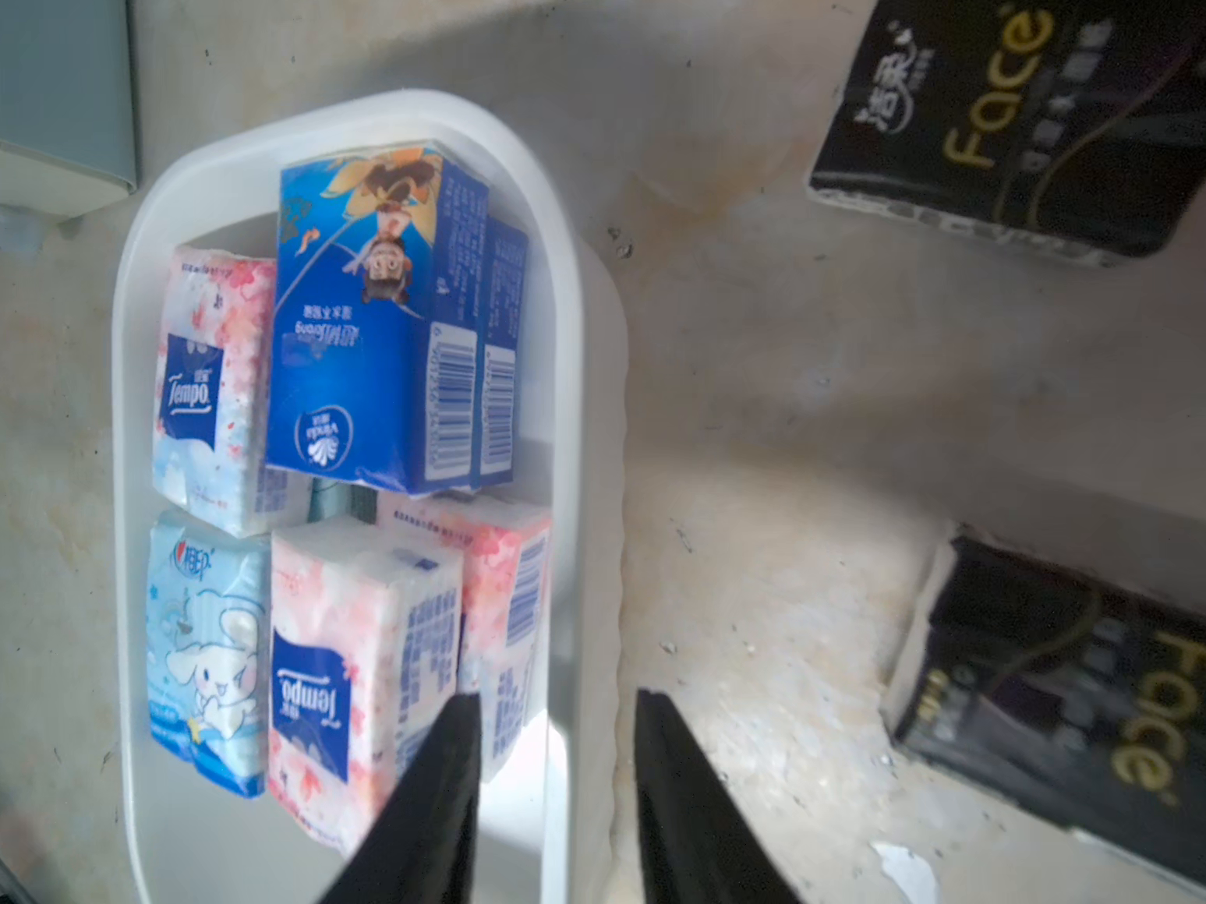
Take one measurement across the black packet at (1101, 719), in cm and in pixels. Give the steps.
Actual size ≈ 4.3 cm
Endpoints: (1063, 827), (1144, 599)
Size in pixels = √((1144 - 1063)² + (827 - 599)²) = 242 px
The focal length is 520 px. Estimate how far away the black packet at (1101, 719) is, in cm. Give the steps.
Depth = focal length · actual size / size in pixels = 520 · 4.3 / 242 = 9.2 cm
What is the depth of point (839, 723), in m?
0.136
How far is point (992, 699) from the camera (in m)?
0.103
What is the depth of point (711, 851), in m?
0.060
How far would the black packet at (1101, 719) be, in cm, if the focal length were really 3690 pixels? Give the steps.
Depth = focal length · actual size / size in pixels = 3690 · 4.3 / 242 = 65.6 cm
